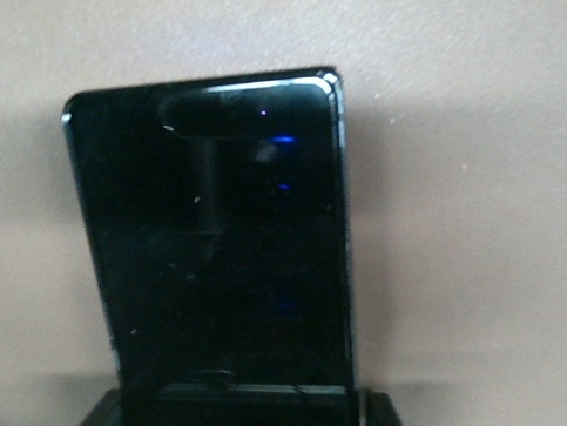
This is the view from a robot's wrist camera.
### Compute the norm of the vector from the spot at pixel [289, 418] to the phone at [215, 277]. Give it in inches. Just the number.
1.9

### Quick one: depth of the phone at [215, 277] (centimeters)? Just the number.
12.4

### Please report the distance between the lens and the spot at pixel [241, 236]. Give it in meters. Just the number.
0.121

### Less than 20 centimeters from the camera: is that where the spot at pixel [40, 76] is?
Yes

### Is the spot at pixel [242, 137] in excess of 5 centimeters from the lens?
Yes

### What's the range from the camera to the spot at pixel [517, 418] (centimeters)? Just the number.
14.5

